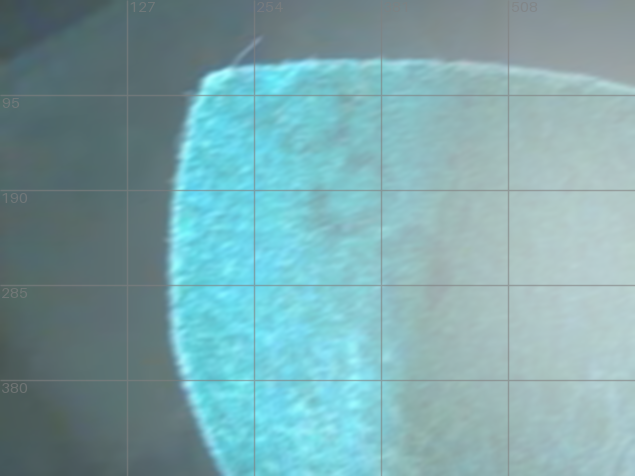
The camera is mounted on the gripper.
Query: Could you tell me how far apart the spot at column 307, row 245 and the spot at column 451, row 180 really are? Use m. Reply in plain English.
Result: They're about 0.015 meters apart.
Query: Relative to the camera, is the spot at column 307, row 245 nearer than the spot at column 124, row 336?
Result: Yes
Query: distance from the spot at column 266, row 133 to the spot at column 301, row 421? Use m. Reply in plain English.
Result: Estimated: 0.028 meters.
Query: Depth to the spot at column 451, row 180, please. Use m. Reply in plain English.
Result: It's 0.085 meters away.
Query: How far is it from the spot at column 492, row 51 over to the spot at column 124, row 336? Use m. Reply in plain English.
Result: Best guess: 0.125 meters.
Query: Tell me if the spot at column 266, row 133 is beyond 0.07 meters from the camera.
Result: Yes
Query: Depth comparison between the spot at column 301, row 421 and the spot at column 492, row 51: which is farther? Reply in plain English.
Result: Probably the spot at column 492, row 51.
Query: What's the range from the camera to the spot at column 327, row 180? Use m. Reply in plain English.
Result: Somewhere near 0.090 meters.
